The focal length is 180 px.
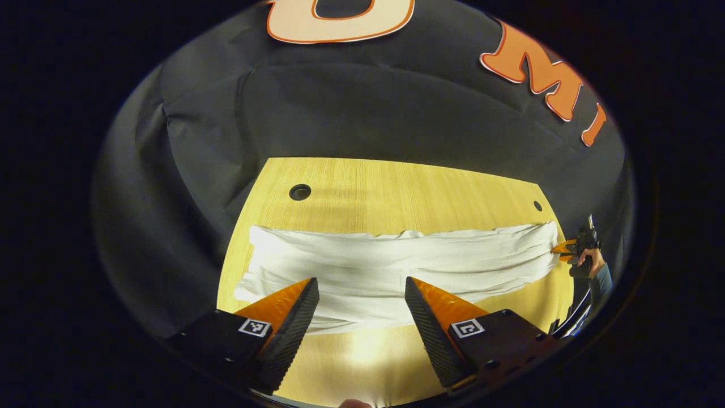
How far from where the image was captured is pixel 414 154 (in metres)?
0.49

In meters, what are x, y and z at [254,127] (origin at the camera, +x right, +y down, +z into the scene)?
(-0.289, -0.246, 0.384)

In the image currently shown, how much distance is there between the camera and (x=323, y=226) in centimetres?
38.6

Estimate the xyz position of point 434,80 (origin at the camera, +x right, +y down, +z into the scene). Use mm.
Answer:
(140, -278, 246)

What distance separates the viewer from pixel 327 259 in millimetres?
334

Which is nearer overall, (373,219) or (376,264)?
(376,264)

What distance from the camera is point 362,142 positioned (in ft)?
1.51

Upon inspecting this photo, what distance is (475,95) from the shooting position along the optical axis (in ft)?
0.82

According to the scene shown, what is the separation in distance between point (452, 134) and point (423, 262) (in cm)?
35.7

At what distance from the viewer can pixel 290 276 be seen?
30.1cm

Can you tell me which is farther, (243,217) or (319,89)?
(243,217)

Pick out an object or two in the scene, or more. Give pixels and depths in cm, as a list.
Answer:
- wooden table (397, 186): 48.6 cm

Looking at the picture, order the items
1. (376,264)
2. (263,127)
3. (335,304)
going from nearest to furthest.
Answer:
1. (335,304)
2. (376,264)
3. (263,127)

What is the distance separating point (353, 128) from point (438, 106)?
0.21 meters

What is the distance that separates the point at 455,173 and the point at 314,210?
470 millimetres

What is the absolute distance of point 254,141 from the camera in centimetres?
42.6

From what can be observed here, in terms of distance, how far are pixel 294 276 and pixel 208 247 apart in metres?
0.51

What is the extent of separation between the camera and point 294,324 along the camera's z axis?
7.7cm
